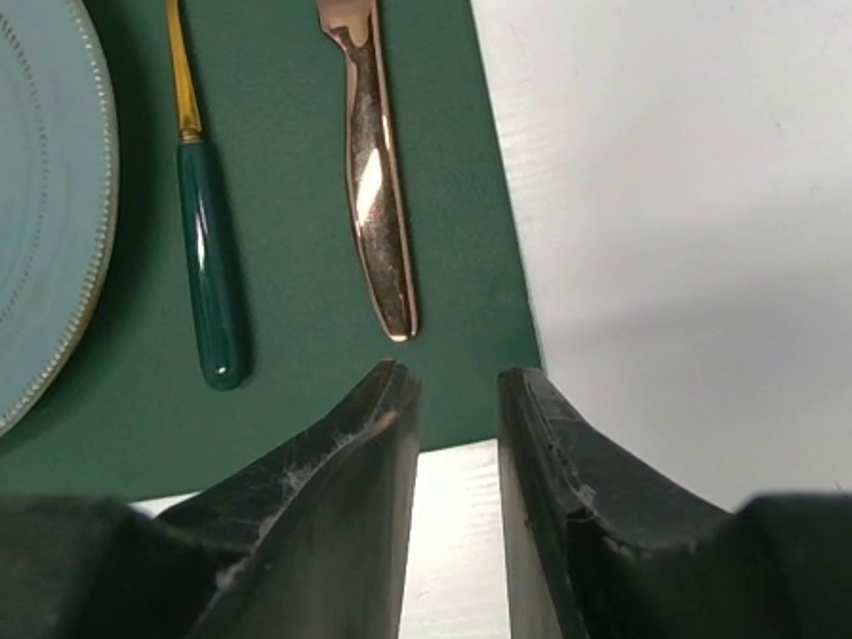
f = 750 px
**Question:** Please report the distance between the lens and the placemat. (in millimeters)
**Answer:** Around 258 mm.

**Question:** longest dimension the dark green handle at pixel <216, 292>
(in millimeters)
**Answer:** Around 81 mm.

**Question:** Let me know the length of the utensil handle at pixel <372, 182>. (in millimeters)
**Answer:** Around 99 mm.

**Question:** Let's figure out how wide the utensil handle at pixel <372, 182> is. (in millimeters)
**Answer:** Around 16 mm.

**Question:** Edge to edge, how wide is the dark green handle at pixel <216, 292>, in millimeters?
**Answer:** Around 16 mm.

**Question:** How far back from the lens is the utensil handle at pixel <372, 182>, in millimeters?
**Answer:** Around 239 mm.

